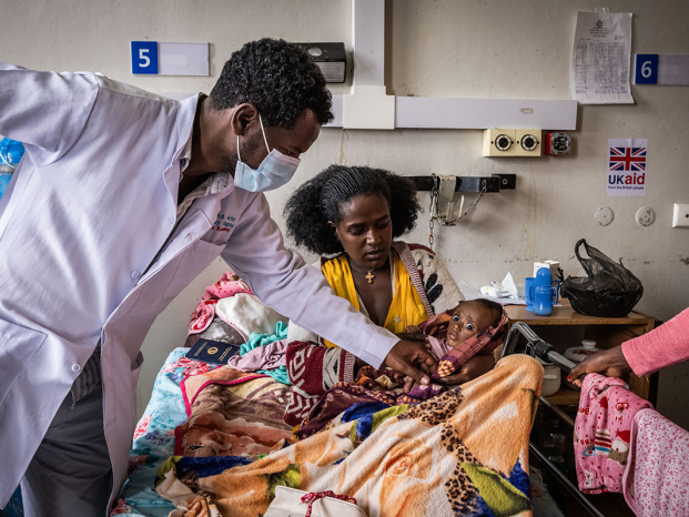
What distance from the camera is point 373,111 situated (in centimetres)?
318

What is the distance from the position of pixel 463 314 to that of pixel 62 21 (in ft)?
9.23

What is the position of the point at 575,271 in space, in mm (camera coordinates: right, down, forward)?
(1515, 84, 3534)

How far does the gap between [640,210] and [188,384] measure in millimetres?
3013

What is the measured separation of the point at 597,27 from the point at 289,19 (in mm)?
1904

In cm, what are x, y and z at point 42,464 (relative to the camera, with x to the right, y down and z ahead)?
(-84, 58, 146)

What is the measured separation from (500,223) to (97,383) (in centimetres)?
267

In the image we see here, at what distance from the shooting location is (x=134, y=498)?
57.4 inches

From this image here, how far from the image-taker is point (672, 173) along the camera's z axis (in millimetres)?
3512

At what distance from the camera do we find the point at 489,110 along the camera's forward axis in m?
3.27

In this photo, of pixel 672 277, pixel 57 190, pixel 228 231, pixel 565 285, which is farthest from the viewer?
pixel 672 277

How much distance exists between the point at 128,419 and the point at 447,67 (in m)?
2.74

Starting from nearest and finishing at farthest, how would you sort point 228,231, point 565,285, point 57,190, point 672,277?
point 57,190 < point 228,231 < point 565,285 < point 672,277

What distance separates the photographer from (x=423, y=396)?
1.66 metres

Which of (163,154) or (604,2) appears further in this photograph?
(604,2)

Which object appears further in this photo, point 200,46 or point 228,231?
point 200,46

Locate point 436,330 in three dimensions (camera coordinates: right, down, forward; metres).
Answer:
(0.35, 0.27, 2.01)

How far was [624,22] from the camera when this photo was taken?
335 cm

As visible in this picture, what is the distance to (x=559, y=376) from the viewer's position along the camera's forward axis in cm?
290

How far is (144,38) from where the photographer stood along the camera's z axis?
3077 mm

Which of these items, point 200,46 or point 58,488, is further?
point 200,46

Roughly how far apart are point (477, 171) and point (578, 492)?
88.1 inches

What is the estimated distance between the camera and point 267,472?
143 centimetres
